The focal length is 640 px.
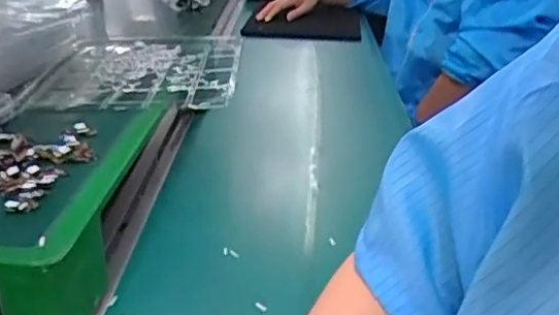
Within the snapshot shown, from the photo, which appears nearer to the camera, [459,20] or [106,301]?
[106,301]

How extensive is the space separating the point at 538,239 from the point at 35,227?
12.74 inches

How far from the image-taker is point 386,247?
0.349 m

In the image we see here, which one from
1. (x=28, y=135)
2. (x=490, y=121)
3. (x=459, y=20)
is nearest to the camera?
(x=490, y=121)

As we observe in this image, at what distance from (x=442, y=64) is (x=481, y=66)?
0.095m

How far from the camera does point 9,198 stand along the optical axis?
463mm

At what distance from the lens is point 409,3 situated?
4.292 ft

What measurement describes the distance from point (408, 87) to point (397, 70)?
6.1cm

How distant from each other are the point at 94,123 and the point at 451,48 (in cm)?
79.1

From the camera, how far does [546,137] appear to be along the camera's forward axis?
0.248m

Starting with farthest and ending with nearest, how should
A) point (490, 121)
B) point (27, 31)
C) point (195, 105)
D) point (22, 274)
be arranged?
point (27, 31), point (195, 105), point (22, 274), point (490, 121)

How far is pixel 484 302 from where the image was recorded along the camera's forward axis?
0.889 feet

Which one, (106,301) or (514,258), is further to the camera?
(106,301)

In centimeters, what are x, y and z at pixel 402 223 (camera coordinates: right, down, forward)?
(6.7, 3.6, 35.1)

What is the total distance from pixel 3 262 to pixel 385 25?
1.087 metres

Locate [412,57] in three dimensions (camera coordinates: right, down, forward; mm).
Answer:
(261, -197, 1271)

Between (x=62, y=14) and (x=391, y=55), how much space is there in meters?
0.715

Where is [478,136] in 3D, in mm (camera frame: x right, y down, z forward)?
(98, -10, 320)

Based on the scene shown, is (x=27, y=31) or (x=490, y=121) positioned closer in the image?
(x=490, y=121)

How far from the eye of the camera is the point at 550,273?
25.8 centimetres

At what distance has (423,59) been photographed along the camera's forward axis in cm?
124.3

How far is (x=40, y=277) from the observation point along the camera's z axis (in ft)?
1.304

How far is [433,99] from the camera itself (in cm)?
125.6
